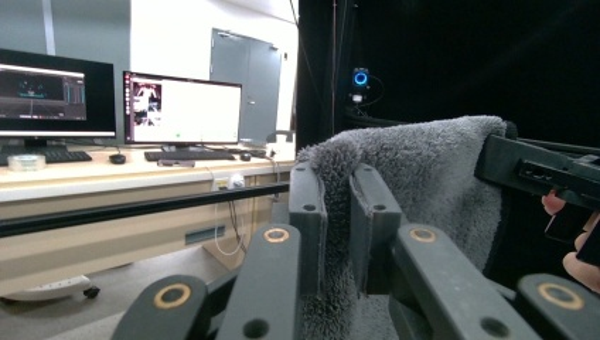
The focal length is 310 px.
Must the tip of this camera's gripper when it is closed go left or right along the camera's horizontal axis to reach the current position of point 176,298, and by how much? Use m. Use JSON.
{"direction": "left", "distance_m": 0.033}

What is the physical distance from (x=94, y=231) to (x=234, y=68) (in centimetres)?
376.5

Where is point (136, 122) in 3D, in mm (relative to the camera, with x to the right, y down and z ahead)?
(-828, -241, 1544)

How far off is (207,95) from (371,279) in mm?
1753

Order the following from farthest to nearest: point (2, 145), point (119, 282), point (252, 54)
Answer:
point (252, 54)
point (119, 282)
point (2, 145)

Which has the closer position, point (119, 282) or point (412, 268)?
point (412, 268)

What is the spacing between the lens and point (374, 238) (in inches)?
3.05

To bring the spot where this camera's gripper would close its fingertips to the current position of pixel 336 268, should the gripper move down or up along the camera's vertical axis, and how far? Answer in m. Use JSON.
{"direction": "down", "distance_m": 0.024}

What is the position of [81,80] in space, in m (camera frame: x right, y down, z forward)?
(-1.002, -0.412, 1.392)

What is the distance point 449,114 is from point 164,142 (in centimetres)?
138.2

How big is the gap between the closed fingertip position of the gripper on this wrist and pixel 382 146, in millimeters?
31

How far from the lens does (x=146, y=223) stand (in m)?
1.35

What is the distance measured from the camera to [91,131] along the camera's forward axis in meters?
1.46

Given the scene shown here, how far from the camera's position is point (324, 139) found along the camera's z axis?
149.1cm

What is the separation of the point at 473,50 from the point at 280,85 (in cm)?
427.8

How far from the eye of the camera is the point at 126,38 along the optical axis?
166.1cm

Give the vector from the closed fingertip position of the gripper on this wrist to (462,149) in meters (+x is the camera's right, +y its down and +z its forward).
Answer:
(0.076, -0.018, 0.048)

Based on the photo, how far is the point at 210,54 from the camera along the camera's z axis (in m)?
4.25

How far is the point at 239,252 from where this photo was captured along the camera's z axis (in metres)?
1.77

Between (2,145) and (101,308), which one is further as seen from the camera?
(101,308)

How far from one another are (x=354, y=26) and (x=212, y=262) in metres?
1.61

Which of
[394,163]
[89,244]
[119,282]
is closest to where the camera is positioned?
[394,163]

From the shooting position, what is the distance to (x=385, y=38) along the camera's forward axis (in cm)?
135.1

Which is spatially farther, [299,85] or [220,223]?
[220,223]

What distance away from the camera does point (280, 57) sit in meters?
5.01

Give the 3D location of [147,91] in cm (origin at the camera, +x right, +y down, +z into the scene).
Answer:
(-76.6, -39.6, 153.5)

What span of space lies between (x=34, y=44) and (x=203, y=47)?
294.0 cm
